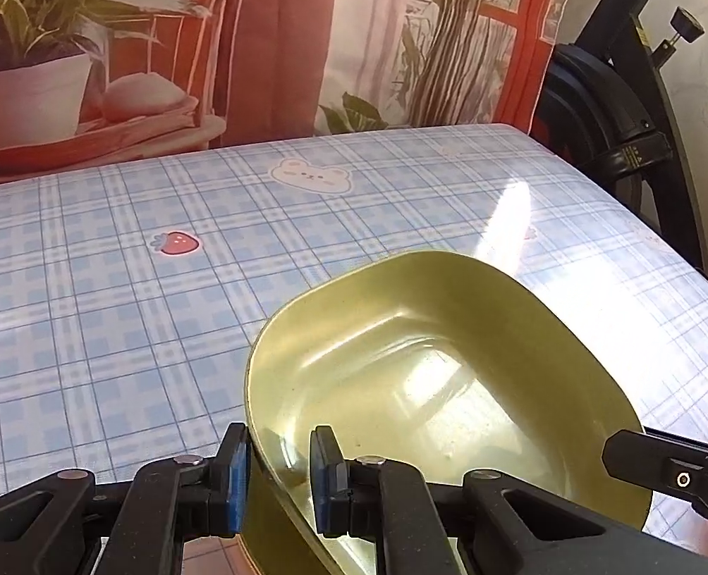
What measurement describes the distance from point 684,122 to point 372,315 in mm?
1049

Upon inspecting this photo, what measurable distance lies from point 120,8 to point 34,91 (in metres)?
0.113

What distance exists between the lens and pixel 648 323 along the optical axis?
1.255ft

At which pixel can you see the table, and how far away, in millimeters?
(40,314), 267 millimeters

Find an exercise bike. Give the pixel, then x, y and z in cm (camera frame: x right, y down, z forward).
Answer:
(632, 117), at (46.1, -27.5, 74.1)

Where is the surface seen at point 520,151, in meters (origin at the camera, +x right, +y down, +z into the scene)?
(0.192, -0.155, 0.570)

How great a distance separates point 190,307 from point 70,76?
0.299m

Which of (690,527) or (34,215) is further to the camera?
(34,215)

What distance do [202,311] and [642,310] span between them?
34.3 centimetres

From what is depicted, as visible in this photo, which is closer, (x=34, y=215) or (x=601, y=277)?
(x=34, y=215)

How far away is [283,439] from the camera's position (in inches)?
6.50

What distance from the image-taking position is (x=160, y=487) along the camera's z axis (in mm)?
84

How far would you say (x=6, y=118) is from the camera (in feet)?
1.323

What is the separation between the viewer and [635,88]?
2.402ft

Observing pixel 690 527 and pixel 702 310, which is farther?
pixel 702 310

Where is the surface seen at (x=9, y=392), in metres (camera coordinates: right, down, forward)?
(-0.175, 0.053, 0.225)

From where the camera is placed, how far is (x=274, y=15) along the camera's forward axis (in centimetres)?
50.2

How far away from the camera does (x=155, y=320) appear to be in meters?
0.285

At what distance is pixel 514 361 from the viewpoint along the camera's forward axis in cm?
21.9
